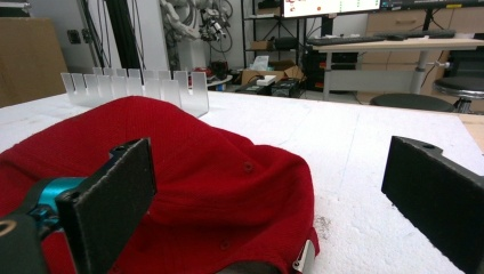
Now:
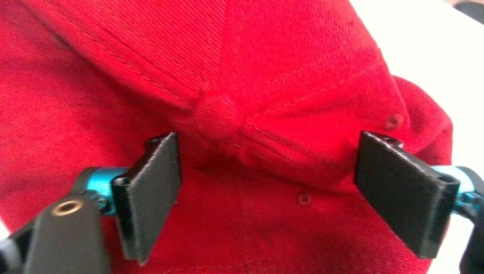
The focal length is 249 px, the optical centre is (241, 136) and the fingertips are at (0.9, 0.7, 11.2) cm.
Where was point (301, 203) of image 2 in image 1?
[222, 248]
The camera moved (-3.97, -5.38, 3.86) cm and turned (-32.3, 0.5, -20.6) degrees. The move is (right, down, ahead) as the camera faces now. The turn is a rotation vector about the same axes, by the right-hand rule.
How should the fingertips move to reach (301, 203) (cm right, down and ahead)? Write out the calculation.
Same point in image 1: (222, 248)
Lens distortion: small
Without the rotation = (222, 248) rotated by (32.3, -0.5, 20.6) degrees = (210, 90)
Shift in y = 90 − 203 = -113 px
Pixels from centre = 90 − 136 = -46 px
Depth = (focal length × move down − pixels from centre × move ahead) ÷ shift = (249 × (-5.38) − (-46) × 3.86) ÷ (-113) = (-1339.62 − (-177.56)) ÷ (-113) = -1162.06 ÷ (-113) = 10.3 cm
Right of the camera = (x − centre x) × depth ÷ focal length = (301 − 241) × 10.3 ÷ 249 = 2.5 cm
Down from the camera = (y − centre y) × depth ÷ focal length = (203 − 136) × 10.3 ÷ 249 = 2.8 cm
Offset = (right, down, depth) − fingertips = (2.5, 2.8, 10.3) − (0.9, 0.7, 11.2) = (1.6, 2.1, -0.9) cm
Between the fingers? maybe
